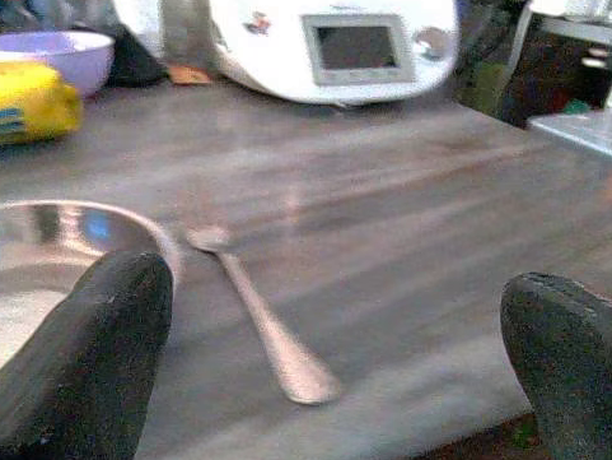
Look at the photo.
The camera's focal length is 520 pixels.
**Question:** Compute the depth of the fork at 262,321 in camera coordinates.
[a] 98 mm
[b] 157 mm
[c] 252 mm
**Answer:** c

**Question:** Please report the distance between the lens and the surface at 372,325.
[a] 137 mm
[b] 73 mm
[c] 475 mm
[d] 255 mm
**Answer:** d

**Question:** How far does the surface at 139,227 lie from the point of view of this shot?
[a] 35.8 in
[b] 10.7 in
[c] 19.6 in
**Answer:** b

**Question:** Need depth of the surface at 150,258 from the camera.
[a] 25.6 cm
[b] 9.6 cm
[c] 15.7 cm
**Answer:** b

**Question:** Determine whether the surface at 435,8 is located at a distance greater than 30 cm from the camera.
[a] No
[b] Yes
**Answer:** b

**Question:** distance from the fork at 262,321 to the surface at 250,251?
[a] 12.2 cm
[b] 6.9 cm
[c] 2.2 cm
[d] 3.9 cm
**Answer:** b

